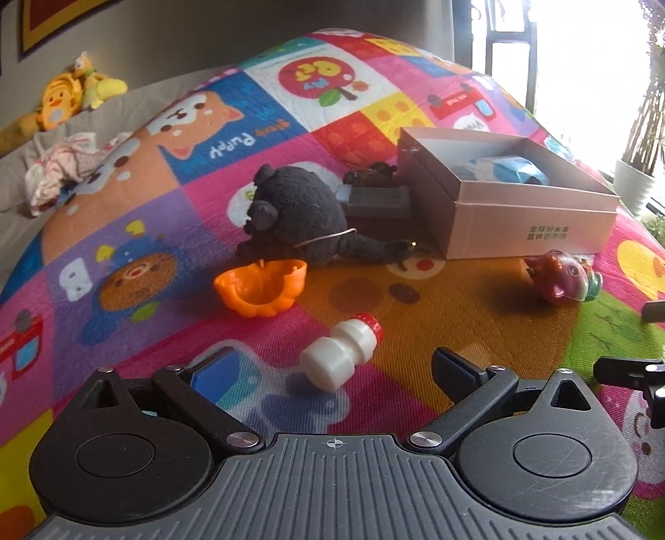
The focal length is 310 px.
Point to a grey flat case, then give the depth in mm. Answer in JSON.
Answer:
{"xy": [378, 200], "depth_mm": 307}

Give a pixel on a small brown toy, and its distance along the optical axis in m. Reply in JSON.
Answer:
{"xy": [370, 175], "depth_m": 0.339}

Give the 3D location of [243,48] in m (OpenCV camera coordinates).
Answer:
(-0.369, -0.920, 0.981)

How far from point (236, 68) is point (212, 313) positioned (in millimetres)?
477

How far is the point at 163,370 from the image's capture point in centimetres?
8.9

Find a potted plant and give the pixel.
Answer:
[632,183]

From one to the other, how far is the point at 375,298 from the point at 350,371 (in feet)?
0.24

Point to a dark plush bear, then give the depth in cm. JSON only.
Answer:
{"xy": [297, 214], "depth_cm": 20.2}

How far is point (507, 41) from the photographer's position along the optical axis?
201.7 cm

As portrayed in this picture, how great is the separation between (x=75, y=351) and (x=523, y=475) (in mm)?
277

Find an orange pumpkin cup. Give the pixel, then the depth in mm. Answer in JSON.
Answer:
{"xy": [260, 287], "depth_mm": 201}

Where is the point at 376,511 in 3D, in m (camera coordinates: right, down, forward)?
(0.007, 0.040, 0.041)

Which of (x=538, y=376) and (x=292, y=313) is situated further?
(x=292, y=313)

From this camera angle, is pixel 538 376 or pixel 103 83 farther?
pixel 103 83

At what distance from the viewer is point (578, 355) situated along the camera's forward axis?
157mm

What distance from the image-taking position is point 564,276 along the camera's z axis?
0.17 meters

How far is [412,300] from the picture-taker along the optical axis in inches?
8.32

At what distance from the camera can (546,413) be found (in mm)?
62

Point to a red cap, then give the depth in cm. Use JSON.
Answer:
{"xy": [372, 324], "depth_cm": 16.6}

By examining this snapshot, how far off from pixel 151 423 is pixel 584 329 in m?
0.26

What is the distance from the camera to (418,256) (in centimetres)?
25.0

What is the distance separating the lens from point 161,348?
0.597 ft

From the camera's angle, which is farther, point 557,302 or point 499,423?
point 557,302
